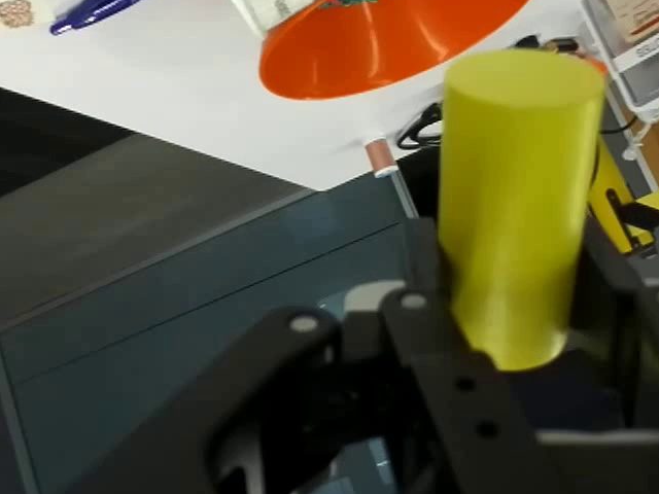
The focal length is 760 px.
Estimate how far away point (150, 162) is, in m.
2.534
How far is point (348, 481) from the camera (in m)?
3.547
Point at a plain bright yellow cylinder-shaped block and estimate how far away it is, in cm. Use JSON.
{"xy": [523, 96], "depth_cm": 13.2}
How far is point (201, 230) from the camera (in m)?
3.537
